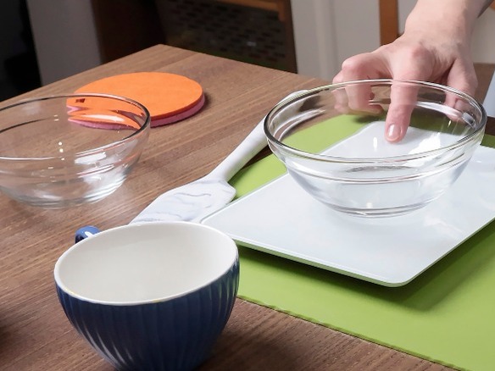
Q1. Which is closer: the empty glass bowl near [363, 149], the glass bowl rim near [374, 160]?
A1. glass bowl rim

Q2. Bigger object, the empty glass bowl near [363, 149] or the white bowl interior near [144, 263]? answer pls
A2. empty glass bowl

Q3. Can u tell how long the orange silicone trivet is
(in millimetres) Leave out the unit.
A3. 113

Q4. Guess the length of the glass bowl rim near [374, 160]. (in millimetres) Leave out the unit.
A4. 156

